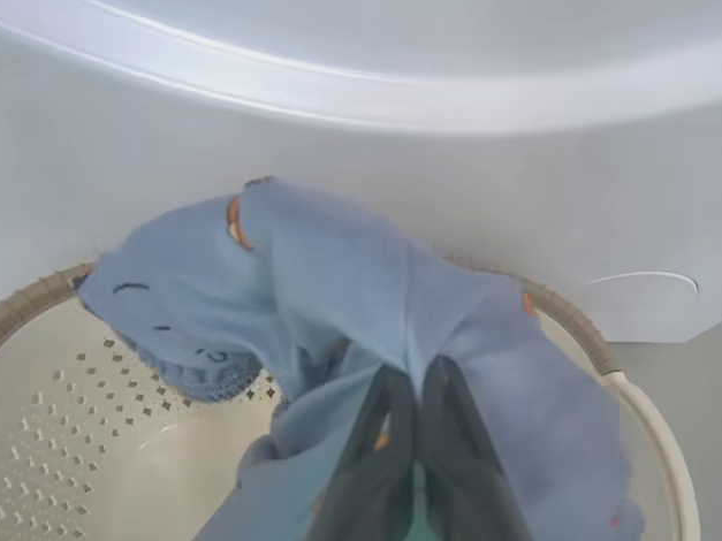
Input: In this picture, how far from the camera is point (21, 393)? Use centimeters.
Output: Approx. 26.6 centimeters.
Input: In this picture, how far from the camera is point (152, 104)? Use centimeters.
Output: Approx. 18.8 centimeters.
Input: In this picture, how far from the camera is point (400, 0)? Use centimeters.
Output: Approx. 16.7 centimeters.
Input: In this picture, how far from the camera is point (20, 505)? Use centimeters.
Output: Approx. 28.5 centimeters.
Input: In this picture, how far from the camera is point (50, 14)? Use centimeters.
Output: Approx. 16.4 centimeters.
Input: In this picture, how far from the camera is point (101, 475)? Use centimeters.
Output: Approx. 33.3 centimeters.
